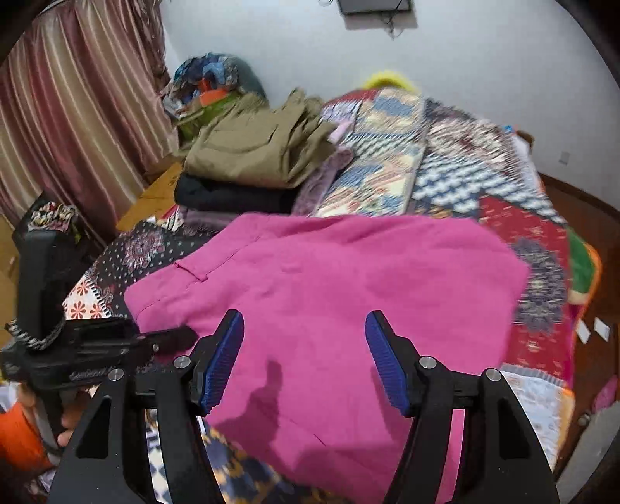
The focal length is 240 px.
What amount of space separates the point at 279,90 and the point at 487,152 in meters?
1.54

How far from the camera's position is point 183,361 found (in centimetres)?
7.3

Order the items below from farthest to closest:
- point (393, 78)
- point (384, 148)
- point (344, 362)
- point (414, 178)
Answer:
point (393, 78), point (384, 148), point (414, 178), point (344, 362)

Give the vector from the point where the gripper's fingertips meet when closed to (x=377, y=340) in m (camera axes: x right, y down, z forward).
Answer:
(0.031, -0.001, -0.034)

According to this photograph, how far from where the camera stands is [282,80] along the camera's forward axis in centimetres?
131.5

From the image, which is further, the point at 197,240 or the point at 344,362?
the point at 197,240

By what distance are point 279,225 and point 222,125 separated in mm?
222

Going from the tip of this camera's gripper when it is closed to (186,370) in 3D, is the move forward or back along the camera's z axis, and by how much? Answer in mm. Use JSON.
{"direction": "back", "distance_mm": 61}

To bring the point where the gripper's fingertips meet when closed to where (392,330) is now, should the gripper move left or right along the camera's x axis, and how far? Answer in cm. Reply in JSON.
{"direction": "right", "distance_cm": 3.7}

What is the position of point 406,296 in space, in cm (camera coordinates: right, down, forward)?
(8.6, 3.3, 18.3)

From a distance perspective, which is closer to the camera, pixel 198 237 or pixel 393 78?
pixel 198 237

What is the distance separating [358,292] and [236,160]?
9.53 inches

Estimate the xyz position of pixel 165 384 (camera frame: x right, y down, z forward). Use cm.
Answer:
(-4.4, 4.1, 6.0)

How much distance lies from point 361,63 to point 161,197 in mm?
1307

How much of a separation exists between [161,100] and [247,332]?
6.622 feet

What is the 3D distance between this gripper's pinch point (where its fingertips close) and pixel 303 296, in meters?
0.08

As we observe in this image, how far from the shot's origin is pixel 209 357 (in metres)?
0.08

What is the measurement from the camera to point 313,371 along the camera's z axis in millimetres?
150

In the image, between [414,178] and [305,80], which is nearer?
[414,178]

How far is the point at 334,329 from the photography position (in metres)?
0.18

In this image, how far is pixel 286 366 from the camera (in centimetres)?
15.8

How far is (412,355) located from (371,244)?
0.512 feet

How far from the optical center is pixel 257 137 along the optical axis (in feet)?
1.05

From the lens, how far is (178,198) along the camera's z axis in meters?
0.36

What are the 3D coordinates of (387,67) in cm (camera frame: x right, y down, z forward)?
(49.4, -110.3, 99.4)

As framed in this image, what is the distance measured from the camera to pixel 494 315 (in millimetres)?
145

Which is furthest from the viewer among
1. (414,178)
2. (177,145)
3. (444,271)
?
(177,145)
